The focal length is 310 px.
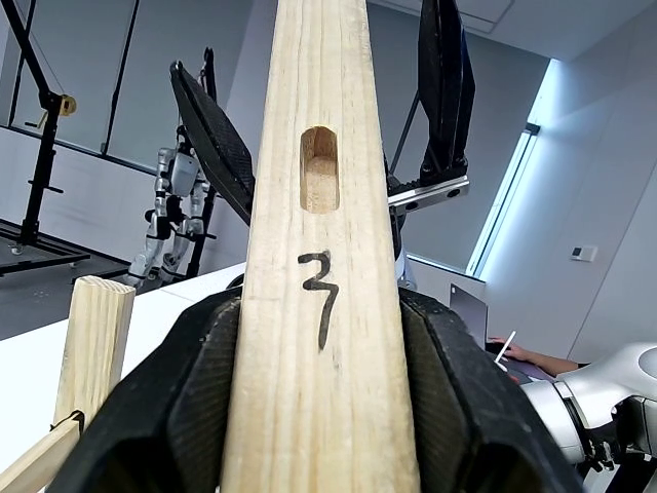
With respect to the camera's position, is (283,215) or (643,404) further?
(643,404)

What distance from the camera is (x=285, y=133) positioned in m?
0.094

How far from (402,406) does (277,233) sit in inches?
1.98

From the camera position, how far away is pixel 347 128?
0.311ft

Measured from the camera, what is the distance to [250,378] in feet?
0.220

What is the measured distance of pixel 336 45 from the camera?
0.110 m

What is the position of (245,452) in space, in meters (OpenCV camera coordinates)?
(-0.016, 0.036, 0.062)

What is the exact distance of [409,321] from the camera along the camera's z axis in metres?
0.074

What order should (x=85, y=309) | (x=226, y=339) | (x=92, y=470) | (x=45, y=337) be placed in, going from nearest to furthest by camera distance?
(x=92, y=470)
(x=226, y=339)
(x=85, y=309)
(x=45, y=337)

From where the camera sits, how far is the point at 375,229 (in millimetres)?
82

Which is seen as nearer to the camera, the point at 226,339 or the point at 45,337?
the point at 226,339

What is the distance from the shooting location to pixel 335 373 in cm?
6.7

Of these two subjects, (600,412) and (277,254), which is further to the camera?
(600,412)

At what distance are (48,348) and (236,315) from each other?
2.015 feet

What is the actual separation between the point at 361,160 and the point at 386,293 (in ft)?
0.132

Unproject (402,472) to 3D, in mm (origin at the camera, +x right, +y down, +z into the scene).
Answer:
(15, 41, 62)

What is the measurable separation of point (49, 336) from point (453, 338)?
692 millimetres

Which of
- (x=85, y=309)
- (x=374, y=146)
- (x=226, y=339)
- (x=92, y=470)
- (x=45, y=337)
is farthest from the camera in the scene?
(x=45, y=337)

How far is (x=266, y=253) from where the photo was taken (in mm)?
79

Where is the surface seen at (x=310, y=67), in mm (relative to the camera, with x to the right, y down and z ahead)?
(-6, -68, 106)

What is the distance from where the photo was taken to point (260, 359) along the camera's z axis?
0.068 m

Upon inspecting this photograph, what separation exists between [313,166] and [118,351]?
0.245 m

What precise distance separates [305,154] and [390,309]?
5.4 centimetres
